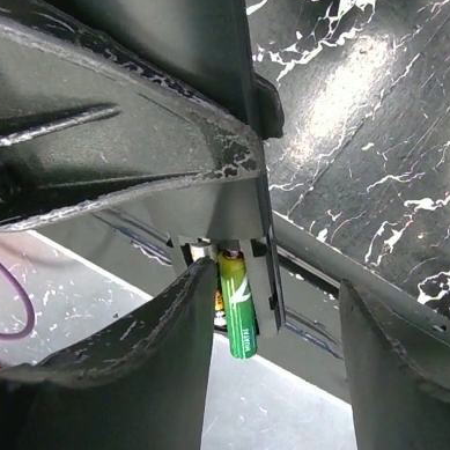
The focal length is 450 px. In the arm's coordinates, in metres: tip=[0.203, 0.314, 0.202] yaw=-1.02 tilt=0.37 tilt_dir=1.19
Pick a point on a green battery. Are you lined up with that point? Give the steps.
Green battery: pixel (233, 267)
Spot straight below the gripper: (281, 279)
Gap right in the image ≈ -0.015 m
Gap up in the image ≈ 0.007 m
Image right, in the arm's axes = (cos(yaw), sin(yaw)) = (cos(-1.02), sin(-1.02)) = (0.523, -0.852)
Image up, in the arm's axes = (-sin(yaw), cos(yaw)) = (0.852, 0.523)
Move = gap right × image right + gap up × image up = -0.015 × (0.523, -0.852) + 0.007 × (0.852, 0.523) = (-0.002, 0.016) m
New position = tip + move = (0.203, 0.314) + (-0.002, 0.016) = (0.201, 0.330) m
Distance to move = √((-0.002)² + 0.016²) = 0.016 m
Lined up (within 0.02 m)? 0.016 < 0.02, so yes
